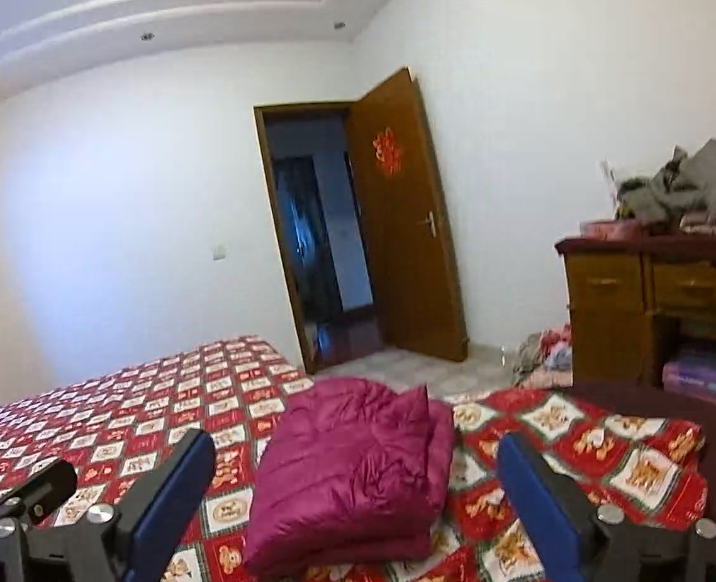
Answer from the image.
- the camera and point 381,332 more than 8 meters apart? Write 1 for yes and 0 for no.
- 0
- Depth to point 287,248, please. Use m.
- Point 287,248 lies at roughly 2.56 meters from the camera.
- Depth to point 161,214, please. Use m.
- Point 161,214 sits 2.18 meters from the camera.
- Measure the straight-line distance from point 202,270 to point 287,248. Use m.
- The distance separating point 202,270 and point 287,248 is roughly 0.58 meters.
- Please tell me whether point 472,155 or point 530,50 is farther from the camera.
- In this photo, of point 472,155 and point 530,50, the more distant one is point 472,155.
- Is point 202,270 or point 70,391 the nearer one?
- Between point 202,270 and point 70,391, the one that comes first in depth is point 70,391.
